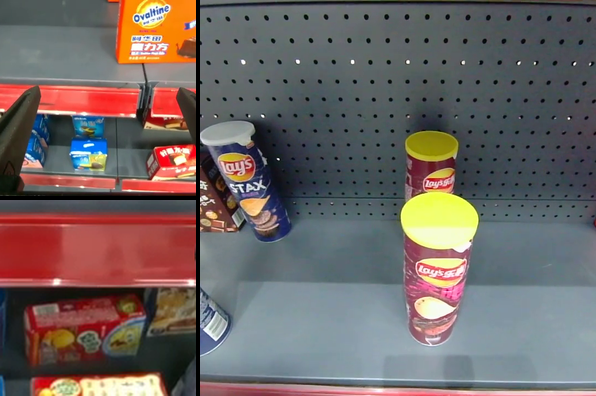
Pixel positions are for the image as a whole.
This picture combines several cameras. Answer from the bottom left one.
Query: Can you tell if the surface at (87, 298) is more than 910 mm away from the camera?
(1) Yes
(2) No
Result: 2
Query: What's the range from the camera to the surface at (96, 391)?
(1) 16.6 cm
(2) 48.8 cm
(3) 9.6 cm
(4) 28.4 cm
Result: 2
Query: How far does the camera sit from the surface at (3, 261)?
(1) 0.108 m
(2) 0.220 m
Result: 2
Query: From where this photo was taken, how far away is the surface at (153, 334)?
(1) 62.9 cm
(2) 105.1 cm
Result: 1
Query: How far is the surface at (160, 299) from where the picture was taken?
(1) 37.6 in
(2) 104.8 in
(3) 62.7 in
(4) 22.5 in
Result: 4
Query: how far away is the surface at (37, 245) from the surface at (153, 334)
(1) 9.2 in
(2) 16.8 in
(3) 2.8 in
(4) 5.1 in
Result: 2
